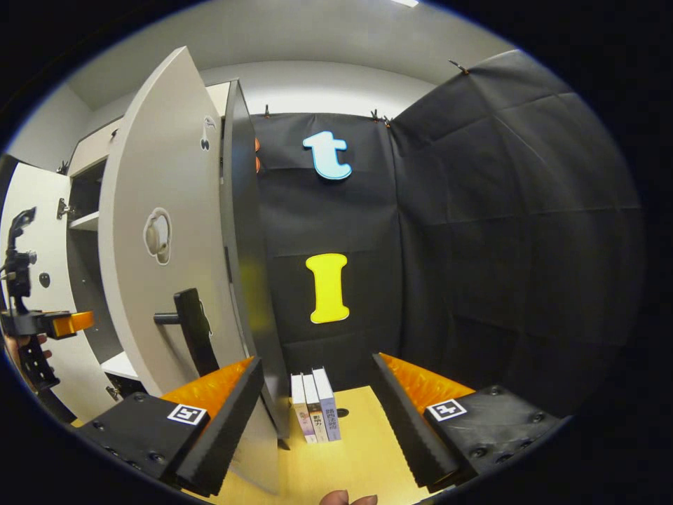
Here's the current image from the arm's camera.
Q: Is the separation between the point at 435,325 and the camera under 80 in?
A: yes
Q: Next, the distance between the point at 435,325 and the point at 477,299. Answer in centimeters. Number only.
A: 25.3
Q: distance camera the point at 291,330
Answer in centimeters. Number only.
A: 90.4
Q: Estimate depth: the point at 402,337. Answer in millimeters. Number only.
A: 1026
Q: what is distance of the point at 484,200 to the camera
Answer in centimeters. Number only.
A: 60.7
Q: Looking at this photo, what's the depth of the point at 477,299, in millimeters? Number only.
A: 659
